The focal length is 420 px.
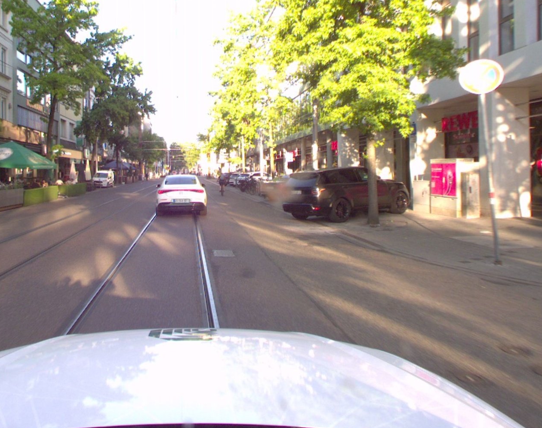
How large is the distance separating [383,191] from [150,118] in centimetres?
3139

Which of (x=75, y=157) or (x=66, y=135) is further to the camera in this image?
(x=66, y=135)

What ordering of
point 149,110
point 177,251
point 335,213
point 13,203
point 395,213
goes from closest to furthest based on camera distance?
1. point 177,251
2. point 335,213
3. point 395,213
4. point 13,203
5. point 149,110

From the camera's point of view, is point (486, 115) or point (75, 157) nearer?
point (486, 115)

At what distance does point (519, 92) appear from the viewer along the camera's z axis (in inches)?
541

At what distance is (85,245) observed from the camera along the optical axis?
8372mm

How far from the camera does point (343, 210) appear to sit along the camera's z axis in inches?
559

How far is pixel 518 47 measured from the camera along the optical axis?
12.6 meters

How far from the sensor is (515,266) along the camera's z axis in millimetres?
7875

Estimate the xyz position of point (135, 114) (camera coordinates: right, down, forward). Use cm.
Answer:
(-1343, -967, 3867)

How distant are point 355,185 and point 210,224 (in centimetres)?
508

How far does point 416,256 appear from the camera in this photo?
879 centimetres

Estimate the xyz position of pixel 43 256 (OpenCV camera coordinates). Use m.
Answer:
(-4.26, 0.83, 7.21)

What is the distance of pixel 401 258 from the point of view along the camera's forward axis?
8.38 meters

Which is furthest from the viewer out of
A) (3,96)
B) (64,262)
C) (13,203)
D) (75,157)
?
(75,157)

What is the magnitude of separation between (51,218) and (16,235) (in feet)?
13.2

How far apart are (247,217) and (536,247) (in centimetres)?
773

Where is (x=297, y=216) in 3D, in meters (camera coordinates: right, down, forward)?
(0.73, 0.05, 15.14)

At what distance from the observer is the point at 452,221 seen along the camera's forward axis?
13410 millimetres

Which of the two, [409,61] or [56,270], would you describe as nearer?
[56,270]

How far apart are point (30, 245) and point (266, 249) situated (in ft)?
16.6

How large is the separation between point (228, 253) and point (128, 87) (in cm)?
3478

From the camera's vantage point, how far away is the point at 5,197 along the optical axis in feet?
54.9
